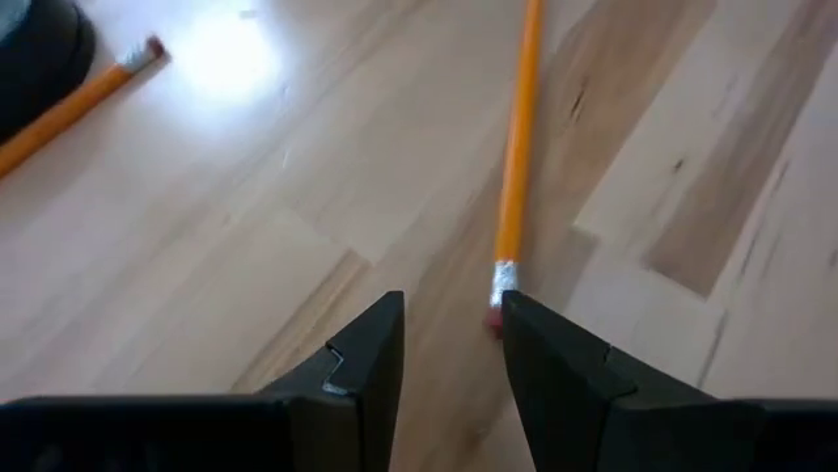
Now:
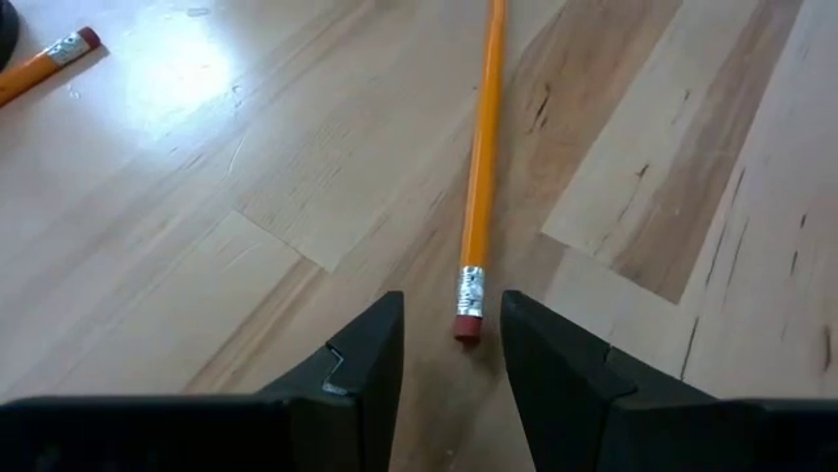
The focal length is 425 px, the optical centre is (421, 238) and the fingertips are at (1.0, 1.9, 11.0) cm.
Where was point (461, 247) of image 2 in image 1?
[495, 241]
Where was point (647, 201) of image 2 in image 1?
[681, 195]
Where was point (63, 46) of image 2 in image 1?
[134, 55]
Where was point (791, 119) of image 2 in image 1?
out of view
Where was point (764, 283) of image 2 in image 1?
[799, 280]
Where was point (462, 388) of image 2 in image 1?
[493, 375]
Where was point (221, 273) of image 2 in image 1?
[279, 263]
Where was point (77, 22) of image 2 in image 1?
[145, 29]
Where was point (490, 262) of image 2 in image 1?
[523, 255]
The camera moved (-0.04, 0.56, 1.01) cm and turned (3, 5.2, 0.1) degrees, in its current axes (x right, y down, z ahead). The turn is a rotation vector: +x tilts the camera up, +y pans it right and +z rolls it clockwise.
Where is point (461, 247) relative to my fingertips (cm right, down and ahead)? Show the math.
In image 1: (495, 241)
Lens distortion: small
With the camera's turn undone = (495, 241) rotated by (-3, -5.2, -0.1) degrees = (456, 263)
Parallax in y = 263 - 247 = 16 px
Pixels from centre = 263 - 238 = 25 px
Depth = (focal length * move down - pixels from centre * move ahead) / parallax = (425 * 0.56 - 25 * 1.01) / 16 = (238 - 25.25) / 16 = 212.75 / 16 = 13.3 cm
Right of the camera = (x - centre x) * depth / focal length = (461 - 421) * 13.3 / 425 = 1.3 cm
Down from the camera = (y - centre y) * depth / focal length = (247 - 238) * 13.3 / 425 = 0.3 cm
Offset = (right, down, depth) - fingertips = (1.3, 0.3, 13.3) - (1.0, 1.9, 11.0) = (0.3, -1.6, 2.3) cm
Between the fingers? no
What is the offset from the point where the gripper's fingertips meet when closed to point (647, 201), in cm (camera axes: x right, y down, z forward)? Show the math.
In image 1: (681, 195)
Lens distortion: small
With the camera's turn undone = (681, 195) rotated by (-3, -5.2, -0.1) degrees = (630, 219)
Parallax in y = 219 - 201 = 18 px
Pixels from centre = 219 - 238 = -19 px
Depth = (focal length * move down - pixels from centre * move ahead) / parallax = (425 * 0.56 - (-19) * 1.01) / 18 = (238 - (-19.19)) / 18 = 257.19 / 18 = 14.3 cm
Right of the camera = (x - centre x) * depth / focal length = (647 - 421) * 14.3 / 425 = 7.6 cm
Down from the camera = (y - centre y) * depth / focal length = (201 - 238) * 14.3 / 425 = -1.2 cm
Offset = (right, down, depth) - fingertips = (7.6, -1.2, 14.3) - (1.0, 1.9, 11.0) = (6.6, -3.1, 3.3) cm
Between the fingers? no
